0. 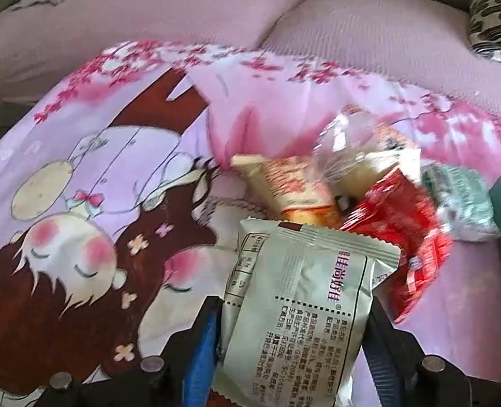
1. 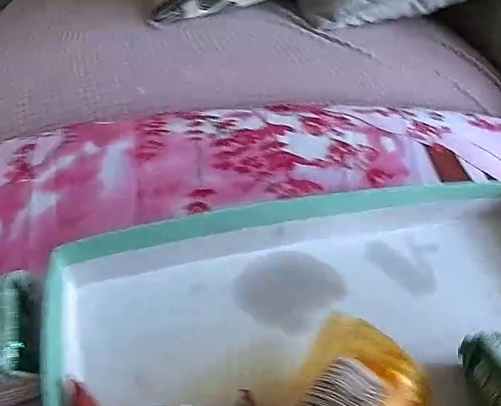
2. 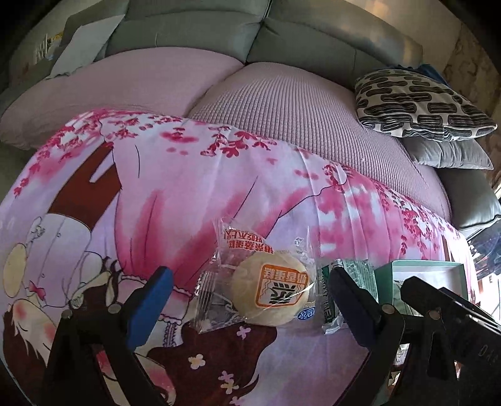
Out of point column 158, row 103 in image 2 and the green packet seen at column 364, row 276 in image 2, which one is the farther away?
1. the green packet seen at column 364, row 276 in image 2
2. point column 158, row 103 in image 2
2. point column 158, row 103 in image 2
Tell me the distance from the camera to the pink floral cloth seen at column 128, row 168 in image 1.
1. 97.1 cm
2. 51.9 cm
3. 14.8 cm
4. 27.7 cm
4. 27.7 cm
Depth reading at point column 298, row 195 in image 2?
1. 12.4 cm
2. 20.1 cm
2. 20.1 cm
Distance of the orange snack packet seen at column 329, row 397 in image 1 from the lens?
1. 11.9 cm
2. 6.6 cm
1. 11.9 cm
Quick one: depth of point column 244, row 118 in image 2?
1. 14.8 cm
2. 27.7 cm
2. 27.7 cm
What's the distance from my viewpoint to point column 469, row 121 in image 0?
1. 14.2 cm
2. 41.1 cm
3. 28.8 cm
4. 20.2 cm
3. 28.8 cm
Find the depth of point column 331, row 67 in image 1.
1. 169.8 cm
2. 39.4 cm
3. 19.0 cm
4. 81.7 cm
2. 39.4 cm
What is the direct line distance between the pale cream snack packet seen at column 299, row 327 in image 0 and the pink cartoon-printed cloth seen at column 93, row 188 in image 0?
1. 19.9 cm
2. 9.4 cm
1. 19.9 cm
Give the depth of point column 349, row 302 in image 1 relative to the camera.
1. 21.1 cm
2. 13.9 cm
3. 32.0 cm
1. 21.1 cm
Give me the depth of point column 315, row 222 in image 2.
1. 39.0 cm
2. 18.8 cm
2. 18.8 cm
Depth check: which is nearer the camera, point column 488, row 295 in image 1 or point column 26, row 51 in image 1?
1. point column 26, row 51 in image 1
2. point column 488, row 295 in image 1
2. point column 488, row 295 in image 1
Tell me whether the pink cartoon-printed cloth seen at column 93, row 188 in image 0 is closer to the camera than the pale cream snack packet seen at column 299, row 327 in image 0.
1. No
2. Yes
1. No
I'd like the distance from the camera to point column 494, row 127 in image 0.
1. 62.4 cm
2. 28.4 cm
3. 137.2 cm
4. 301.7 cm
2. 28.4 cm
